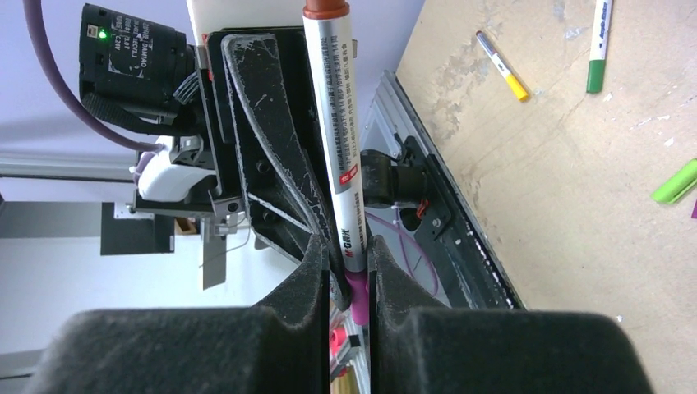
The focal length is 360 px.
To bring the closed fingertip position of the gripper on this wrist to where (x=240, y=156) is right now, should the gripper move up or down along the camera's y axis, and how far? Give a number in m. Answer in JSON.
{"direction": "up", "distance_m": 0.038}

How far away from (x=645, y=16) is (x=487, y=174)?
234mm

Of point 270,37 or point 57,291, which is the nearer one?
point 270,37

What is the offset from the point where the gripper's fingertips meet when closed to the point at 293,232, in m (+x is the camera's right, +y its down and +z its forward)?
(-0.030, 0.000, 0.033)

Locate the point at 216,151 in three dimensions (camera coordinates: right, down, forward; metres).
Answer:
(-0.071, -0.026, 0.182)

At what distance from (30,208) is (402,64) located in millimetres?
3736

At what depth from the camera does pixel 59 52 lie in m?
0.583

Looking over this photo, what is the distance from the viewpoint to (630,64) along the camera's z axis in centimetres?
32.2

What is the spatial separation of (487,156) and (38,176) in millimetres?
1097

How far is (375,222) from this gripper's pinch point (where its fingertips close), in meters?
0.672

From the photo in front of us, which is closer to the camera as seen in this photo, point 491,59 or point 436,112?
point 491,59

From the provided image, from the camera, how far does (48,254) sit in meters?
2.849

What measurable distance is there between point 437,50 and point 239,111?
1.739 ft

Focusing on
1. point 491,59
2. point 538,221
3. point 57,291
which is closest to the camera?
point 538,221

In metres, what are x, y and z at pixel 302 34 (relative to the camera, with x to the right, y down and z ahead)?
(-0.024, -0.076, 0.160)

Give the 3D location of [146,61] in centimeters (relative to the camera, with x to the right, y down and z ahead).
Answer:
(-12.0, -8.1, 20.3)

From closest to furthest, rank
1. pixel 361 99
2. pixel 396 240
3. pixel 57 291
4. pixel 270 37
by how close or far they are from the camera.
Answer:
pixel 270 37 → pixel 396 240 → pixel 361 99 → pixel 57 291

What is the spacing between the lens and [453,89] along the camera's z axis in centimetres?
56.5

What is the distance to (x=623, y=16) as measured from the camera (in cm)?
32.7

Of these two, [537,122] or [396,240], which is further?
[396,240]

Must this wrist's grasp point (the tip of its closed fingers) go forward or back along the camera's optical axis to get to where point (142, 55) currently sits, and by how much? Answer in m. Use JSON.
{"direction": "forward", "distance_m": 0.052}

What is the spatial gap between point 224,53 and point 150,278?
338.6 centimetres

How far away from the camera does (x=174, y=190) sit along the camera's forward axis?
1.480ft

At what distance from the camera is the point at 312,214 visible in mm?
151

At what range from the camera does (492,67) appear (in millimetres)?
484

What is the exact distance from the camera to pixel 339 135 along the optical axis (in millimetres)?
94

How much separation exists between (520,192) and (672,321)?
0.194 m
